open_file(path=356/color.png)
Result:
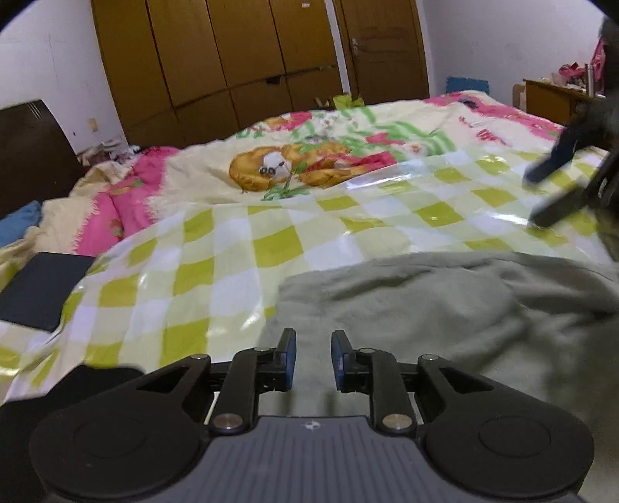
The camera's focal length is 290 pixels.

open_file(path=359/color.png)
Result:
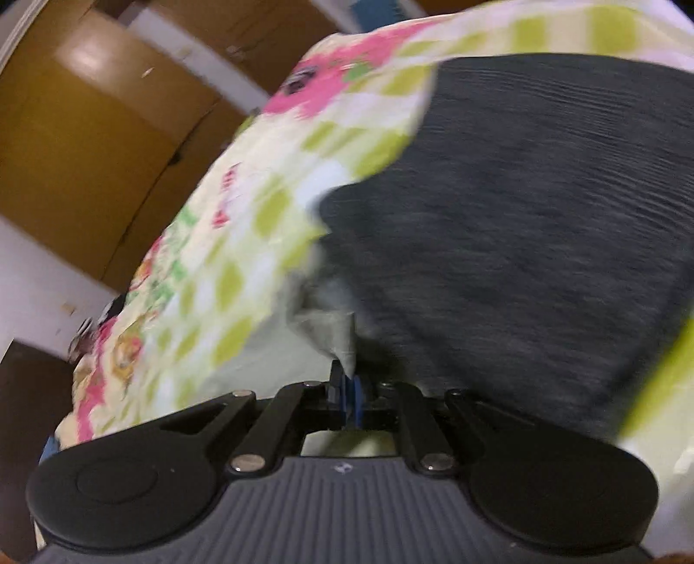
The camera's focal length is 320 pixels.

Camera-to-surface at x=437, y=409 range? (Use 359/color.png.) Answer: 8.2 centimeters
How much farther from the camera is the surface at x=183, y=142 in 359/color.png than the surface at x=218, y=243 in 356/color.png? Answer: 140.1 centimeters
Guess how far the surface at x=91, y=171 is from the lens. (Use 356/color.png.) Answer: 77.1 centimeters
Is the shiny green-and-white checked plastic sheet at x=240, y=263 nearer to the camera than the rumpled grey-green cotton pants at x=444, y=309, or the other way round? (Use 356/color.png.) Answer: the rumpled grey-green cotton pants
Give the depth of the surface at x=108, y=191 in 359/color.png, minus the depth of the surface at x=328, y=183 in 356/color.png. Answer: 121.9 centimeters
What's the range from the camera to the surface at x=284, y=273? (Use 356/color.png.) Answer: 30.0 centimeters
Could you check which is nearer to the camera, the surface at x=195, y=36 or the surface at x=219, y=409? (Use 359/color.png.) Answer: the surface at x=219, y=409
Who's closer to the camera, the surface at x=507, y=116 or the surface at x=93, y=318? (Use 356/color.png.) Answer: the surface at x=93, y=318
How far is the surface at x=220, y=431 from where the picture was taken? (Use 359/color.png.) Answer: 6.6 centimeters
